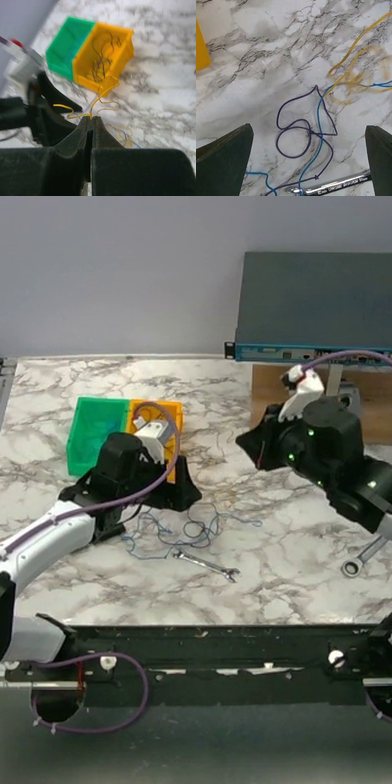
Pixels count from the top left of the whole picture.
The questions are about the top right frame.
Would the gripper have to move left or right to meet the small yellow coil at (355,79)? right
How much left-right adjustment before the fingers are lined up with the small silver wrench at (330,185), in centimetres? right 1.9
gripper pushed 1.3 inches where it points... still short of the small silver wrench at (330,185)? no
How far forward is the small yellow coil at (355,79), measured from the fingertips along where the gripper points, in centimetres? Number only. 13.6
